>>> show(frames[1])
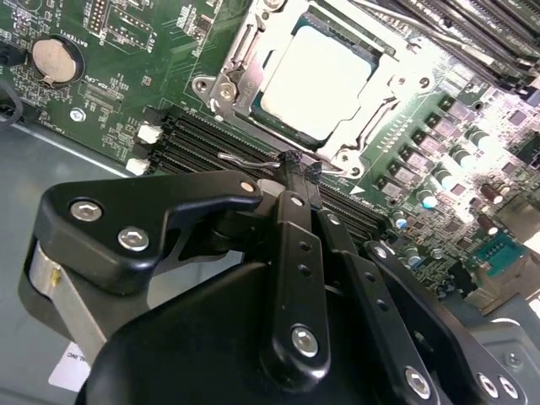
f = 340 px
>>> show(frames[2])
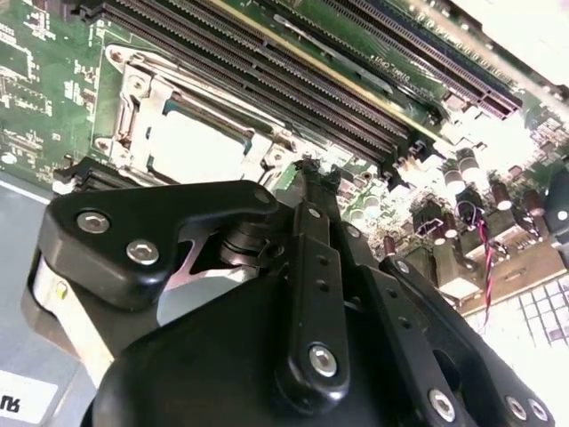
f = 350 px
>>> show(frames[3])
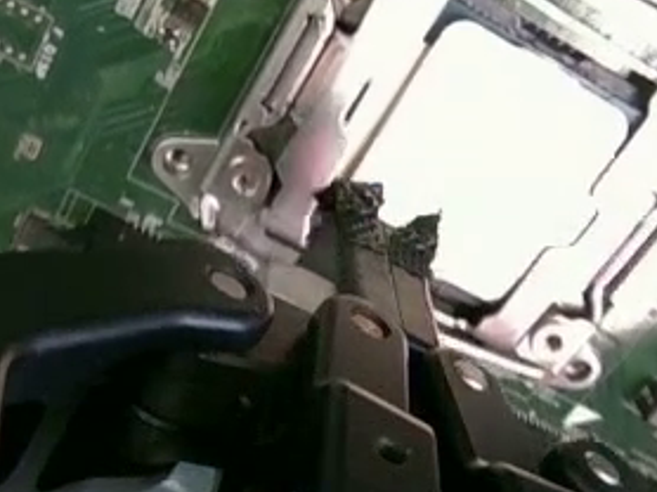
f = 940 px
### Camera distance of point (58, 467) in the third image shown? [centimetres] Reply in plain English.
That's 9.9cm.

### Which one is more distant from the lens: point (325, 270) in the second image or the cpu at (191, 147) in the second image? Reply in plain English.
The cpu at (191, 147) in the second image is the more distant one.

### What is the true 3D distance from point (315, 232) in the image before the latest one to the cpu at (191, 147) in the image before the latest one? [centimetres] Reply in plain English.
Looks like 8.7cm.

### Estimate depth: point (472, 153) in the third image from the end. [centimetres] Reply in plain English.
It's roughly 18.0cm from the lens.

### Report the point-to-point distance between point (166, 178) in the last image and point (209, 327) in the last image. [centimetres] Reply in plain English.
That's roughly 7.6cm.

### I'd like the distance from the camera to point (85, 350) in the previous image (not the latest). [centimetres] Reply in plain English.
7.0cm or so.

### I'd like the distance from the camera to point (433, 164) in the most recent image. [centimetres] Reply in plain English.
The depth is 17.0cm.

